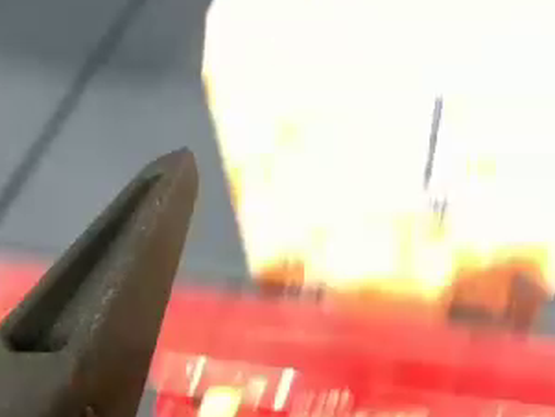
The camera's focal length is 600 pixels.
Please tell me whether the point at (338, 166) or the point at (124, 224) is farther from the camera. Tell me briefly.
The point at (338, 166) is further.
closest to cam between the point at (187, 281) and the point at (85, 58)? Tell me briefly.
Pretty sure it's the point at (187, 281).
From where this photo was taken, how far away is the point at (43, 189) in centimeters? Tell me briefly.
31.4 cm, roughly.
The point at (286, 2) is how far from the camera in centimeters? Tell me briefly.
Roughly 15.3 cm.
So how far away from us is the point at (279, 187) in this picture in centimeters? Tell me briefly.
The depth is 18.2 cm.
